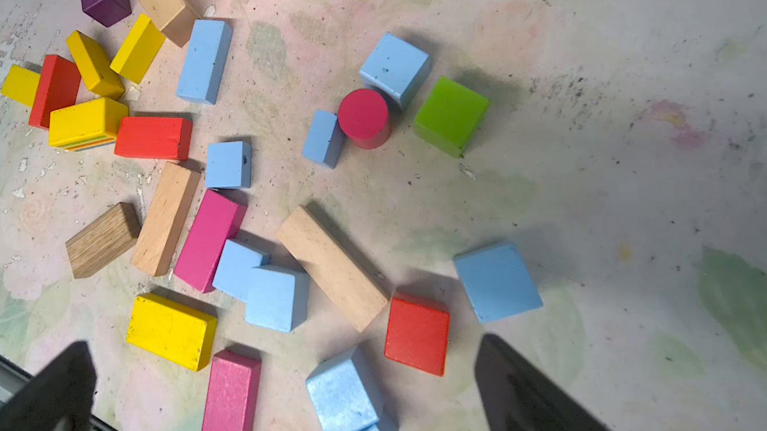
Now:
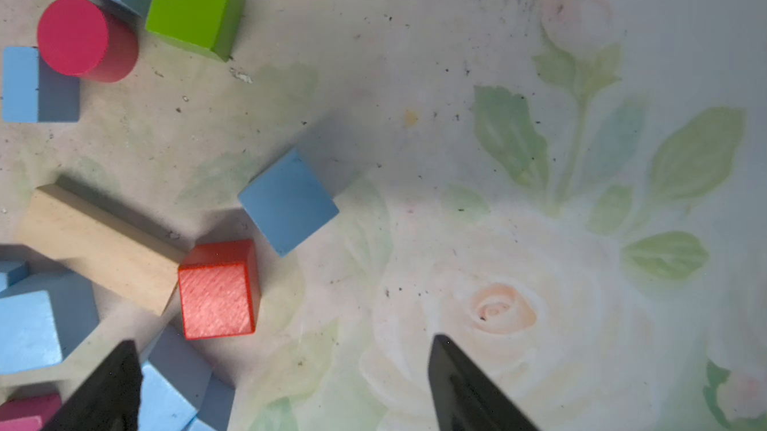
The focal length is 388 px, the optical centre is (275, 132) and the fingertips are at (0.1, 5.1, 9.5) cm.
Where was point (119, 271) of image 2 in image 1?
[338, 284]
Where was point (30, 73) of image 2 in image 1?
[328, 129]
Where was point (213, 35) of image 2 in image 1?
[464, 138]
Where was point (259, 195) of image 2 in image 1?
[473, 268]
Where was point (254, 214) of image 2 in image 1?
[465, 282]
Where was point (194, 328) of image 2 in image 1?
[392, 351]
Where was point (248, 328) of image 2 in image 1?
[437, 371]
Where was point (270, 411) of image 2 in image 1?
out of view
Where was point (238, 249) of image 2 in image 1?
[438, 306]
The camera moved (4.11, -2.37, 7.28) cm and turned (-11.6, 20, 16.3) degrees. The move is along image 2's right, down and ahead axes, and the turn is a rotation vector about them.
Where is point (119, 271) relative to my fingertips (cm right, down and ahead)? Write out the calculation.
Same point in image 1: (338, 284)
Lens distortion: small
Corrected for the turn = (338, 284) rotated by (11.6, -20, -16.3) degrees = (230, 195)
Shift in x = 230 - 119 = 111 px
Pixels from centre = 230 - 275 = -45 px
Depth = (focal length * move right - pixels from centre * move ahead) / shift = (388 * 4.11 - (-45) * 7.28) / 111 = (1594.68 - (-327.6)) / 111 = 1922.28 / 111 = 17.3 cm
Right of the camera: about -7.0 cm
Down from the camera: about 5.8 cm
Offset = (right, down, depth) - fingertips = (-7.0, 5.8, 17.3) - (0.1, 5.1, 9.5) = (-7.1, 0.7, 7.8) cm
Between the fingers? no
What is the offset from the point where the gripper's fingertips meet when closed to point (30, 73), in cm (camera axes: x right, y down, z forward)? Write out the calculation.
Same point in image 1: (328, 129)
Lens distortion: small
Corrected for the turn = (328, 129) rotated by (11.6, -20, -16.3) degrees = (177, 53)
Shift in x = 177 - 30 = 147 px
Pixels from centre = 177 - 275 = -98 px
Depth = (focal length * move right - pixels from centre * move ahead) / shift = (388 * 4.11 - (-98) * 7.28) / 147 = (1594.68 - (-713.44)) / 147 = 2308.12 / 147 = 15.7 cm
Right of the camera = (x - centre x) * depth / focal length = (30 - 275) * 15.7 / 388 = -9.9 cm
Down from the camera = (y - centre y) * depth / focal length = (73 - 132) * 15.7 / 388 = -2.4 cm
Offset = (right, down, depth) - fingertips = (-9.9, -2.4, 15.7) - (0.1, 5.1, 9.5) = (-10.0, -7.5, 6.2) cm
Between the fingers? no
